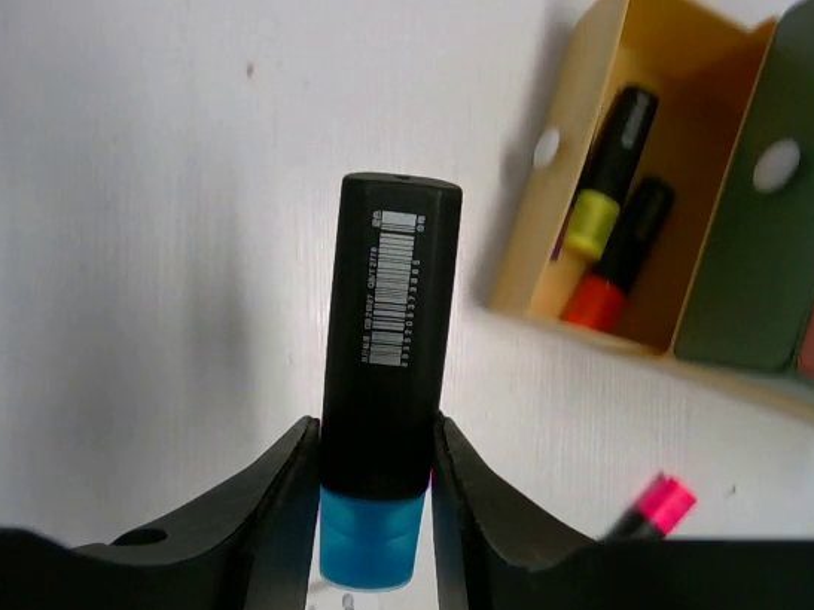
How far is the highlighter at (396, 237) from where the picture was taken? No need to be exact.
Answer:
~12 cm
